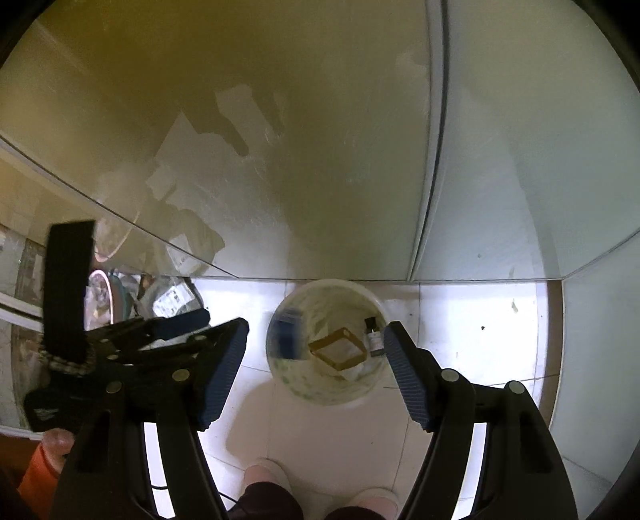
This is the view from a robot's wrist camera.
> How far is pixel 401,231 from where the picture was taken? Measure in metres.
0.215 m
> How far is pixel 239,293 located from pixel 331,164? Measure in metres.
0.427 m
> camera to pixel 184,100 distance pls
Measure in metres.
0.087 m
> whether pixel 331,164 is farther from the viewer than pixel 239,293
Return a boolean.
false
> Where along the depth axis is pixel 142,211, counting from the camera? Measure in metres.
0.207 m
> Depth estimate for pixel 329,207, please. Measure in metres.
0.189 m
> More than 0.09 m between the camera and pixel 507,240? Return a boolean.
true
